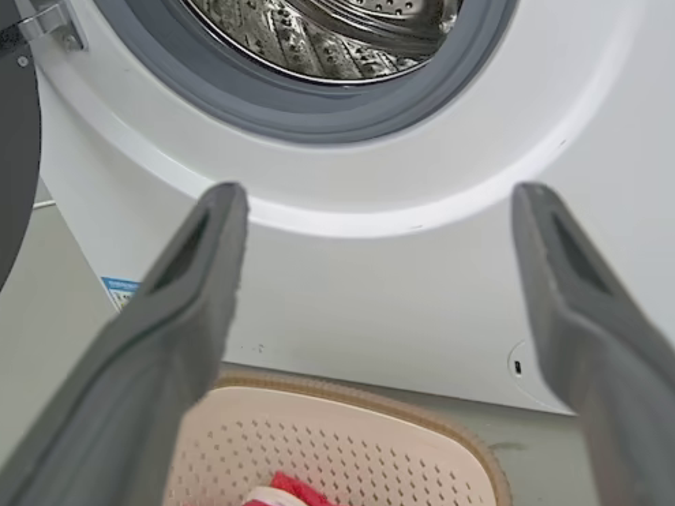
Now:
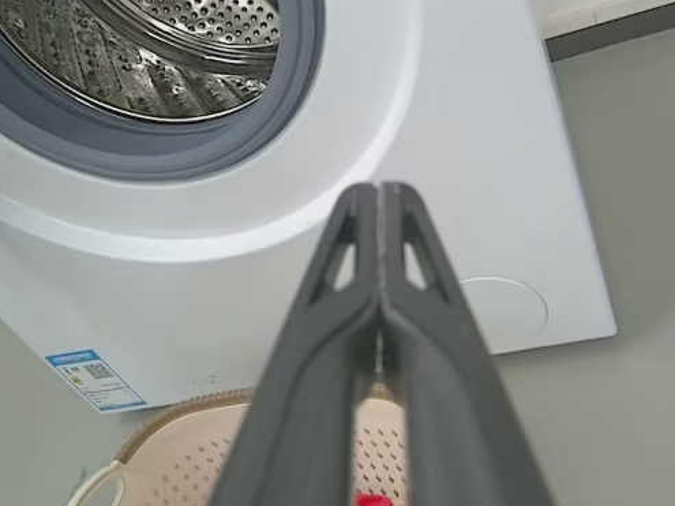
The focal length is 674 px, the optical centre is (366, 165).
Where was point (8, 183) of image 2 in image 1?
[118, 97]
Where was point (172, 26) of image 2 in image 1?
out of view
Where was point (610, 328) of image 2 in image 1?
out of view
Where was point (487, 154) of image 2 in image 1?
[647, 209]
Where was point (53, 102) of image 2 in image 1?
[183, 26]
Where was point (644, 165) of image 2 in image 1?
out of view
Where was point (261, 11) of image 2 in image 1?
out of view
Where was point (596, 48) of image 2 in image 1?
out of view
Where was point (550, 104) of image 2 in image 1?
out of view
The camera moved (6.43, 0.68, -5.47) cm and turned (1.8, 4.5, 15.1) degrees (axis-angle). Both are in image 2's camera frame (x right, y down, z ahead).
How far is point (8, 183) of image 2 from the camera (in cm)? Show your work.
Same point in image 1: (118, 97)
Lens distortion: small
With the camera's turn undone = (118, 97) rotated by (-1.8, -4.5, -15.1) degrees = (50, 192)
Parallax in x = 50 - 8 = 42 px
Pixels from centre = 50 - 366 = -316 px
Depth = (focal length * move right - pixels from centre * move ahead) / parallax = (674 * 6.43 - (-316) * (-5.47)) / 42 = (4333.82 - 1728.52) / 42 = 2605.3 / 42 = 62.0 cm
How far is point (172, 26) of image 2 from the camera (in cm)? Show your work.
Same point in image 1: out of view, so can't triangulate
Depth by eye: about 86.2 cm
